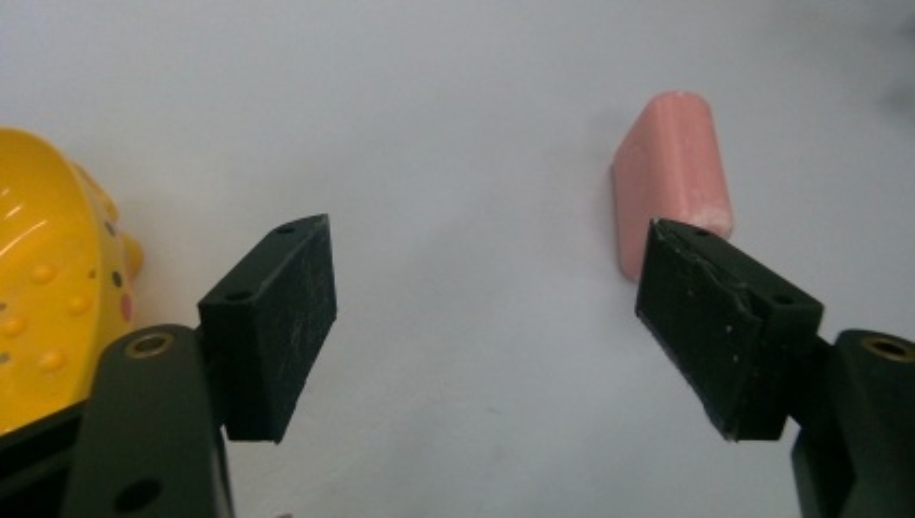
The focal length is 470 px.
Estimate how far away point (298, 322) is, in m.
0.091
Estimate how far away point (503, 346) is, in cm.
20.7
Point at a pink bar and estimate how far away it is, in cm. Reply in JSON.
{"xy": [667, 171], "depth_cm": 19.6}
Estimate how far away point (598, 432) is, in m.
0.195
